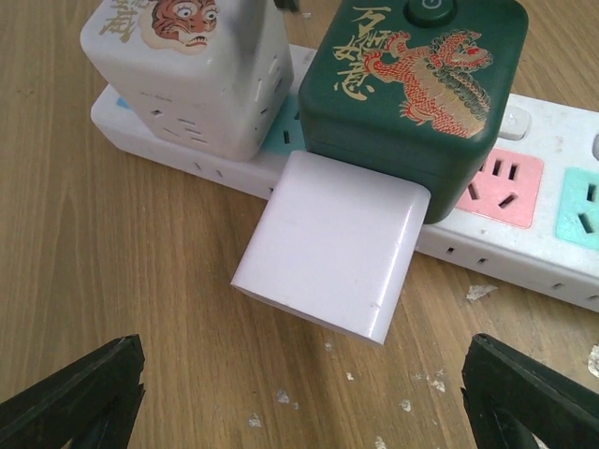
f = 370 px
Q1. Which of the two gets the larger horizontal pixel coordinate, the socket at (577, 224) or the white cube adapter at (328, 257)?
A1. the socket

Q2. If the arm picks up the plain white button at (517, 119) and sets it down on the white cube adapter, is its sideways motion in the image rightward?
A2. no

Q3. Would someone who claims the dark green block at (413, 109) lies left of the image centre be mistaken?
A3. yes

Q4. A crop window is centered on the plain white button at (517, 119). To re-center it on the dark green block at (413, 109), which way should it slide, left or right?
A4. left

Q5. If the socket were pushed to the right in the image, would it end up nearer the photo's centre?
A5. no

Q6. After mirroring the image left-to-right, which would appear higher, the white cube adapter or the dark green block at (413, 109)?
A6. the dark green block

